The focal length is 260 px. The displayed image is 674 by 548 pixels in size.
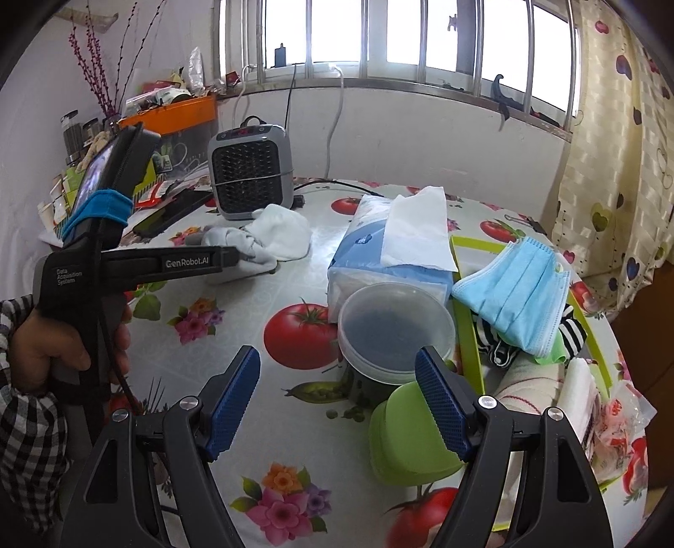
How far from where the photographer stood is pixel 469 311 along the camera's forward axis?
18.0 cm

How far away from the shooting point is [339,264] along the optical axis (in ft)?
0.58

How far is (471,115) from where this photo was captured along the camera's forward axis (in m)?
0.45

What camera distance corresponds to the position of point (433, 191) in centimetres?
23.5

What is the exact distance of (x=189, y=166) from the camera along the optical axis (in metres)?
0.59

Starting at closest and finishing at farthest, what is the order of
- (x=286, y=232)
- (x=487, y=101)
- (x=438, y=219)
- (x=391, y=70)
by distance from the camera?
(x=438, y=219)
(x=286, y=232)
(x=487, y=101)
(x=391, y=70)

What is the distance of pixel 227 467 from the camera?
12.4 centimetres

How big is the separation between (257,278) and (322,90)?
0.53 metres

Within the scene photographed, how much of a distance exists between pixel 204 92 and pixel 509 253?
0.77 m

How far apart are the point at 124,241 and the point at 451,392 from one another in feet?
1.57

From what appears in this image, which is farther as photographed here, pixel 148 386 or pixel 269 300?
pixel 269 300

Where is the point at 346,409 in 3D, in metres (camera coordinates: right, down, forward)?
(0.008, 0.085, 0.160)

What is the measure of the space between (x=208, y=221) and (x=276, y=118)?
404 millimetres

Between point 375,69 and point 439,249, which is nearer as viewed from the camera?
point 439,249

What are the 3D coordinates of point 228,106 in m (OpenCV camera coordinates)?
(-0.301, -0.502, 0.567)

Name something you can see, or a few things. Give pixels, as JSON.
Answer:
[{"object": "clear tub", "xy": [396, 329]}]

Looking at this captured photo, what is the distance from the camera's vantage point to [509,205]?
55.8 cm

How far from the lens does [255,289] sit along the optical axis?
0.24m
